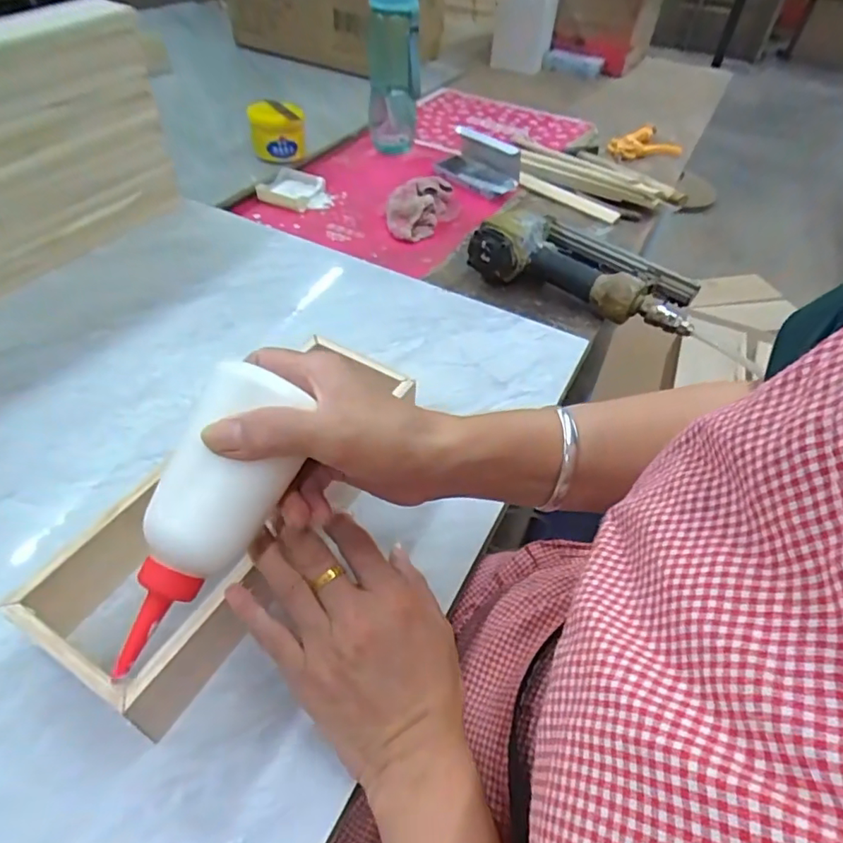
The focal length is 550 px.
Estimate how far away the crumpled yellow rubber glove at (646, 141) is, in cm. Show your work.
Endpoints: (607, 153), (680, 145)
Real span: about 12.8 cm
Span in the image = sqrt((680 - 607)^2 + (153 - 145)^2) = 73 px
Distance from the camera = focal length * real span / span in the image = 550 * 12.8 / 73 = 96.4 cm
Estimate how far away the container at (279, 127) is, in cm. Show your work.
Endpoints: (276, 100), (276, 163)
Real span: about 9.5 cm
Span in the image = 163 - 100 = 63 px
Distance from the camera = focal length * real span / span in the image = 550 * 9.5 / 63 = 82.9 cm
